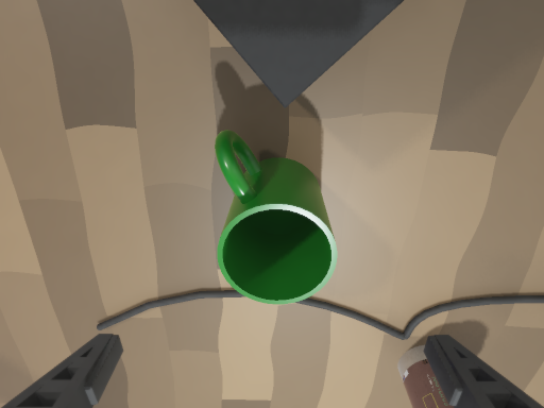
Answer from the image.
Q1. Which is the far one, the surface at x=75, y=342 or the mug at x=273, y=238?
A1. surface at x=75, y=342

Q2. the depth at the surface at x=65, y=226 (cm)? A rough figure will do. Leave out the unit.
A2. 26

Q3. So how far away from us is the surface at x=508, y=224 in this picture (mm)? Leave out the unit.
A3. 252

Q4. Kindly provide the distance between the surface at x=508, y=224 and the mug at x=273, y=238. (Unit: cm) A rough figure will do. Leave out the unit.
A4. 19

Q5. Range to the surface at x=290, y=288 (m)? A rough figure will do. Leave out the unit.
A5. 0.20

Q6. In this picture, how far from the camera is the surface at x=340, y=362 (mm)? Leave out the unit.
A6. 324

